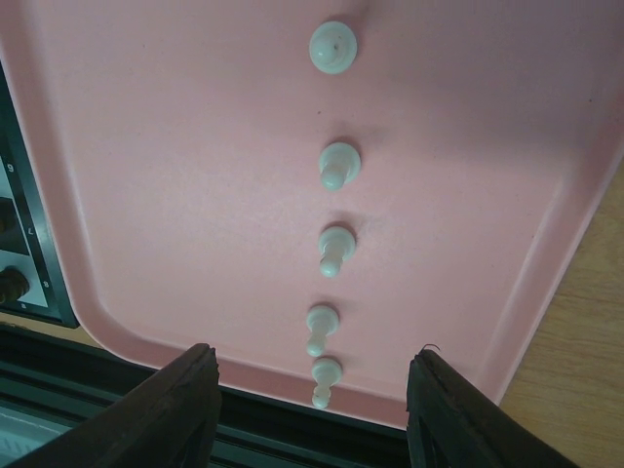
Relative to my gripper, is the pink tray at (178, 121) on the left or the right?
left
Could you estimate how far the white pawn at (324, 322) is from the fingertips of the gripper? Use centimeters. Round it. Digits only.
8
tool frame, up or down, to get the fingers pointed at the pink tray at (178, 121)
up
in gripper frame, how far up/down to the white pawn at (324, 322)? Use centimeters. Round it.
4 down
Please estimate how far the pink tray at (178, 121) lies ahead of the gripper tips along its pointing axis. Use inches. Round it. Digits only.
3
